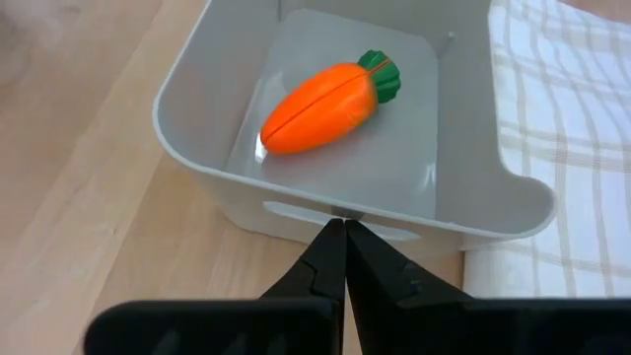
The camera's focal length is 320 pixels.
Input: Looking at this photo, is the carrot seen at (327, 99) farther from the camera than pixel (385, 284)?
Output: Yes.
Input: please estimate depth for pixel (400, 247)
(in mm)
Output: Around 129 millimetres.
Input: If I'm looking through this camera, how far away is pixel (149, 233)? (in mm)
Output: About 162 millimetres.
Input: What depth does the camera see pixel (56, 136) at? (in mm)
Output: The camera is 178 millimetres from pixel (56, 136).
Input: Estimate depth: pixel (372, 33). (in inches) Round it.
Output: Looks like 9 inches.
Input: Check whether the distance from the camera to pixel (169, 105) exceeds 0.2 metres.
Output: No.
